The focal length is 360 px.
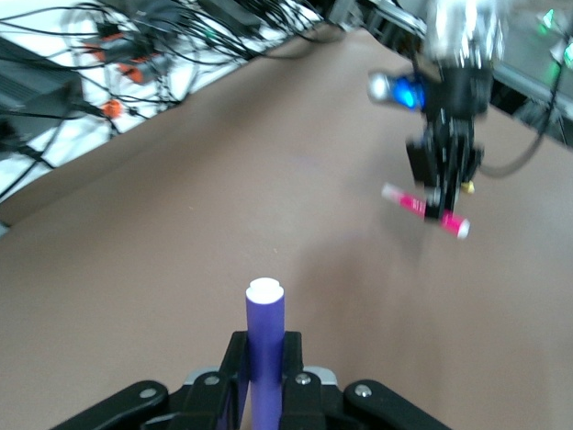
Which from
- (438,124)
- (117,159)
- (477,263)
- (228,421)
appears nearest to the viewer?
(228,421)

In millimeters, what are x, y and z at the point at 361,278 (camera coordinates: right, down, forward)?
(100, 85, 474)

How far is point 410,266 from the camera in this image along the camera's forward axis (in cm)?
51.5

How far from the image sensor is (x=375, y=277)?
484 millimetres

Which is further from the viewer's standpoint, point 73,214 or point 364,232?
point 364,232

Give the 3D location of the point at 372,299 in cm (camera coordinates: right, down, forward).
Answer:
(11.1, 10.9, 45.8)

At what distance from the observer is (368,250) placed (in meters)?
0.51

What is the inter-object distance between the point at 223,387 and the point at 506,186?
79.8cm

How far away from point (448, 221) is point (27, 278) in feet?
1.47

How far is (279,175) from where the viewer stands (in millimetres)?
559

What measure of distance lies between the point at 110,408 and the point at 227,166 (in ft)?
1.49

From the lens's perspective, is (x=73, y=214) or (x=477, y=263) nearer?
(x=73, y=214)

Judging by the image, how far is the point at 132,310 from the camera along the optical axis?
361 mm

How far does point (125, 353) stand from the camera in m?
0.33

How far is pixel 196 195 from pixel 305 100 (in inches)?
13.73

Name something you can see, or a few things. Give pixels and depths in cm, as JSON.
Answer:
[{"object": "purple pen", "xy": [265, 335], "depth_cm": 14.1}]

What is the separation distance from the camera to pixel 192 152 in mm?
533

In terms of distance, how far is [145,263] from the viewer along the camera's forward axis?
1.305 ft
